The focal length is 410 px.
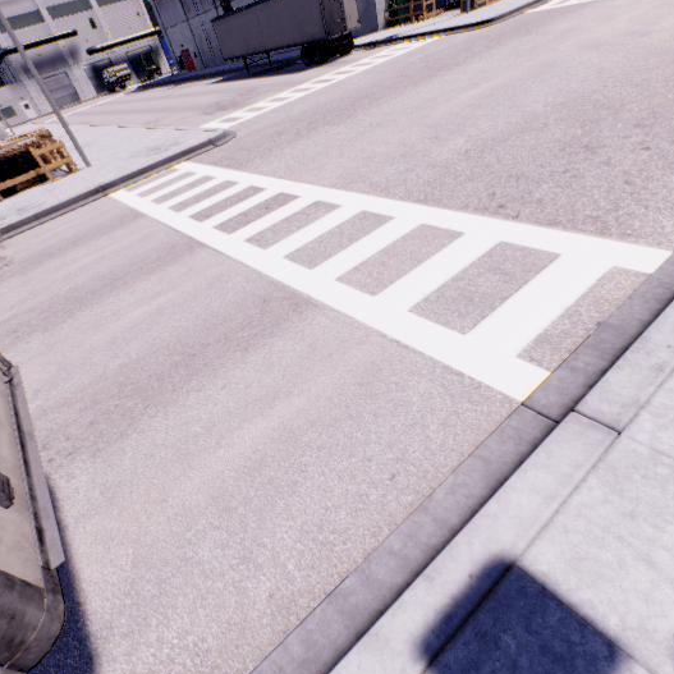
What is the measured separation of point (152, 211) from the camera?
10.9 meters

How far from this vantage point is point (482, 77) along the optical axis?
539 inches

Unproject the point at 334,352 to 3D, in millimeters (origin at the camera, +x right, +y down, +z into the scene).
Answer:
(-38, 191, 4698)

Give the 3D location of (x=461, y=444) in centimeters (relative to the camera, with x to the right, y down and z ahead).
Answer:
(103, 91, 340)

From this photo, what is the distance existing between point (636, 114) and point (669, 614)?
919 cm

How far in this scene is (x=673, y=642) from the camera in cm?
196

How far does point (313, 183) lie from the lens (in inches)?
375

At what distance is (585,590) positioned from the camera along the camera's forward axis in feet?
7.24

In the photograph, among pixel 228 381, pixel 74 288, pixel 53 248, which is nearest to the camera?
pixel 228 381

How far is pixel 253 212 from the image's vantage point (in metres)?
8.96

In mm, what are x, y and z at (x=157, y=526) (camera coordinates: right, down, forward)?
(-1554, 1643, 3391)

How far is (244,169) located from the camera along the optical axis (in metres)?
11.9

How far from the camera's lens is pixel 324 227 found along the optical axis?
24.7 feet

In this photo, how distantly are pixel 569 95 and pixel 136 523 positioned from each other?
39.9ft

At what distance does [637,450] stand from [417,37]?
29.1 m

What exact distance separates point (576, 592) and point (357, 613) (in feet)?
4.17

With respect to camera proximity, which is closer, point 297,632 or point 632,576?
point 632,576

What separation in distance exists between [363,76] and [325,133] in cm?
907

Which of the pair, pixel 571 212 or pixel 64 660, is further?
pixel 571 212

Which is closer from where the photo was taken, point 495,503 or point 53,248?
point 495,503

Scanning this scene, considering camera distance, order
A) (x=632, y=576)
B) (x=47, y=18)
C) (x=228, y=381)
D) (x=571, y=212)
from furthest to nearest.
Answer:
(x=47, y=18) > (x=571, y=212) > (x=228, y=381) > (x=632, y=576)

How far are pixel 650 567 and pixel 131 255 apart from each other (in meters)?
9.41

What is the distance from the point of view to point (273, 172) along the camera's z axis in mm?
11054
